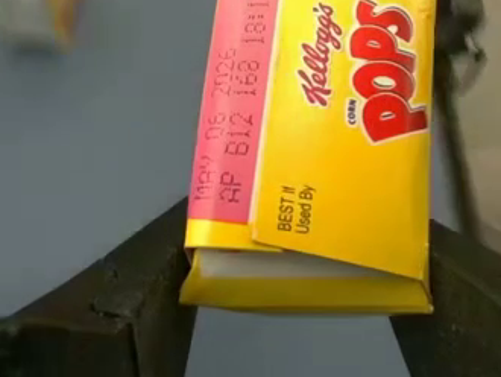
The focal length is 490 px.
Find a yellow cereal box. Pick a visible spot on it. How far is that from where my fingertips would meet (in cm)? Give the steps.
Where the fingertips would meet: pixel (289, 218), depth ≈ 11.0 cm
Yellow cereal box: pixel (308, 225), depth ≈ 7.0 cm
Ahead = object depth − fingertip depth = 7.0 − 11.0 = -4.0 cm
Right of the fingertips ≈ -0.1 cm
Down from the fingertips ≈ -0.6 cm
Distance = √(ahead² + right² + down²) = √((-4.0)² + (-0.1)² + (-0.6)²) = 4.0 cm
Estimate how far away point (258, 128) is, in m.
0.074
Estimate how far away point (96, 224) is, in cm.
29.7
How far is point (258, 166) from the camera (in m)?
0.073
